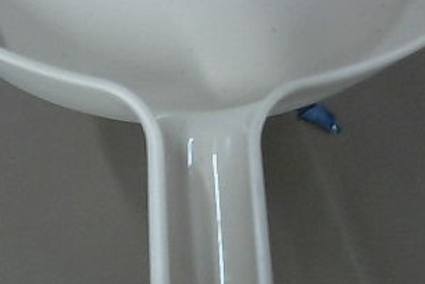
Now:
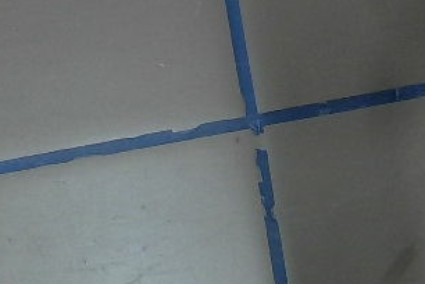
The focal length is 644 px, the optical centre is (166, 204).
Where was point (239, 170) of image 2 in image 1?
out of view
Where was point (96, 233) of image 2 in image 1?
out of view
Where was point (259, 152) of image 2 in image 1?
out of view
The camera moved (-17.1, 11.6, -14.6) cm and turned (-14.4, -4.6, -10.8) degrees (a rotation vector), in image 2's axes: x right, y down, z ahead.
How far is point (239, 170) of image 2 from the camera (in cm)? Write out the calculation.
Same point in image 1: out of view, so can't triangulate
Depth by eye ≈ 49.6 cm
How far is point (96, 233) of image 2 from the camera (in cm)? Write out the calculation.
Same point in image 1: out of view, so can't triangulate
Depth by eye ≈ 51.3 cm
